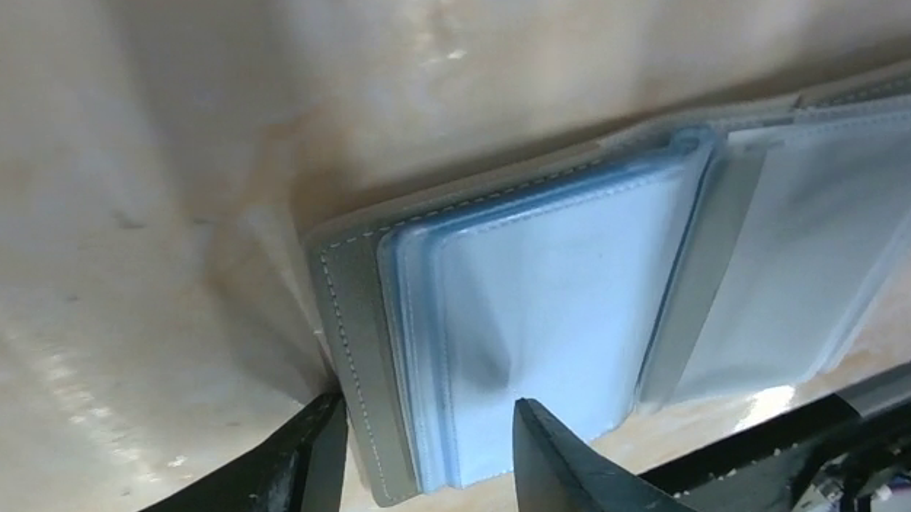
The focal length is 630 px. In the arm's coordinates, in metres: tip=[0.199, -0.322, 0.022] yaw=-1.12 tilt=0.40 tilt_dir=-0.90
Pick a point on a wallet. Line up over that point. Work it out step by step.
Wallet: at (648, 271)
Going straight down, the gripper lands at: (423, 410)
Offset right in the picture ≈ 0.054 m
Offset up in the picture ≈ 0.029 m
Picture right, in the arm's axes = (cos(yaw), sin(yaw)) = (cos(-1.12), sin(-1.12)) = (0.436, -0.900)
Picture up, in the arm's axes = (-sin(yaw), cos(yaw)) = (0.900, 0.436)
Move = offset right × picture right + offset up × picture up = 0.054 × (0.436, -0.900) + 0.029 × (0.900, 0.436) = (0.050, -0.036) m
Target = tip + move = (0.199, -0.322) + (0.050, -0.036) = (0.249, -0.358) m
Length of the move = √(0.050² + (-0.036)²) = 0.062 m
Lined up to begin with (within 0.02 m)? 0.062 ≥ 0.02, so no
